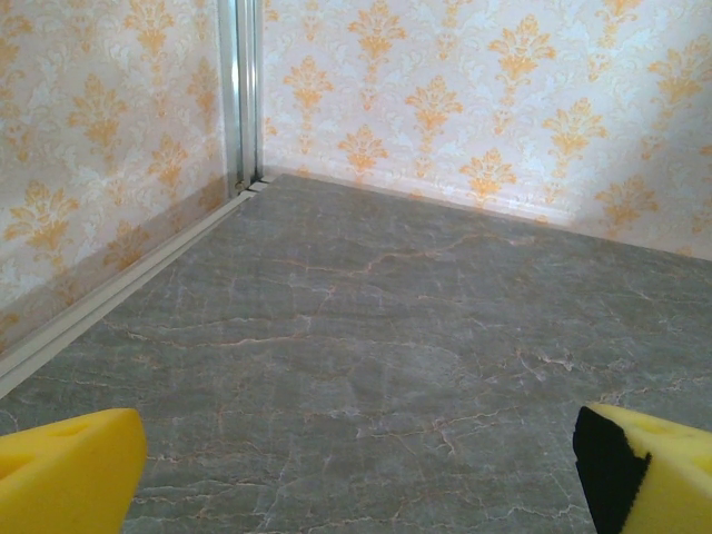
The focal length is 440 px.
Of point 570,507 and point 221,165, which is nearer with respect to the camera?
point 570,507

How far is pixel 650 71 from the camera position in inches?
15.32

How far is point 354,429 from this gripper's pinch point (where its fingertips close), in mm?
144

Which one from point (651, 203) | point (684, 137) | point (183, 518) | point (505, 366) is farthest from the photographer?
point (651, 203)

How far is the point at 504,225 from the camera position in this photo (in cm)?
45.4

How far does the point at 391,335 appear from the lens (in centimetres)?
29.5

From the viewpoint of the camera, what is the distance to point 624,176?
435mm

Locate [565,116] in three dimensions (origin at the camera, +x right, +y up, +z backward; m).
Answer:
(0.211, 0.149, -0.426)

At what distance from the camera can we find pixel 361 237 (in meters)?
0.406

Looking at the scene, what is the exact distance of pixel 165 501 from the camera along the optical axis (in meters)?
0.189

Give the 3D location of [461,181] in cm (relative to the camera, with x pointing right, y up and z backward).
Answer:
(12.4, 9.6, -48.9)

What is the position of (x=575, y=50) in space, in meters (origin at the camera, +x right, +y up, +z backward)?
(0.207, 0.200, -0.399)

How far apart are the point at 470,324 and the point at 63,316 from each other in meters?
0.273

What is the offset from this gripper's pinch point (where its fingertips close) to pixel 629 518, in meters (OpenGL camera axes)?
(0.047, -0.009, 0.018)

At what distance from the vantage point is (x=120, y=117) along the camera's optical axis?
0.363 metres

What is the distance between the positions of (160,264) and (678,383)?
0.373 m

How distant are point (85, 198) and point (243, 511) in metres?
0.282

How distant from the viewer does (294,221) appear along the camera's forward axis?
420 mm

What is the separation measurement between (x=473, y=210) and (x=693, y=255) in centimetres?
22.9

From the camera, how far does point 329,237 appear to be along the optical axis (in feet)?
1.316

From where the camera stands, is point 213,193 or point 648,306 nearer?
point 648,306

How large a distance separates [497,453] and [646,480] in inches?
6.62

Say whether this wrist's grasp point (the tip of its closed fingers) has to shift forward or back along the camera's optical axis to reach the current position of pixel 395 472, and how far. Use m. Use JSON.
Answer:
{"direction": "forward", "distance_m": 0.117}

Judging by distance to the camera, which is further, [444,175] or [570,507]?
[444,175]

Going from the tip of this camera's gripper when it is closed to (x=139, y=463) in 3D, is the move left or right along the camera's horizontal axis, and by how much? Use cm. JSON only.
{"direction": "left", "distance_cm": 4.7}

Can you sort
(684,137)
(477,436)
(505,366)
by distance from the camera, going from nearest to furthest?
(477,436)
(505,366)
(684,137)

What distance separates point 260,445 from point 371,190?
353mm
